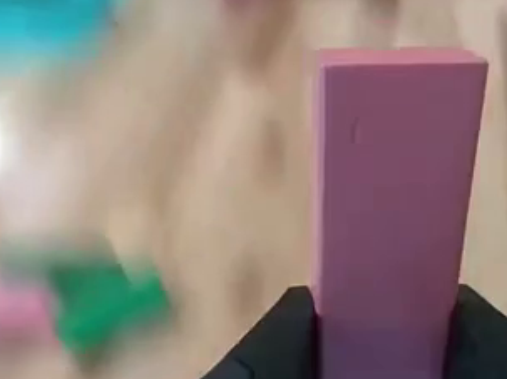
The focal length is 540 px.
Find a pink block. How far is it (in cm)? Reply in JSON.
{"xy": [399, 97], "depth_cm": 7.6}
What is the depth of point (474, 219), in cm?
34.2
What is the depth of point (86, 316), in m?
0.301
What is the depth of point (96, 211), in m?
0.369
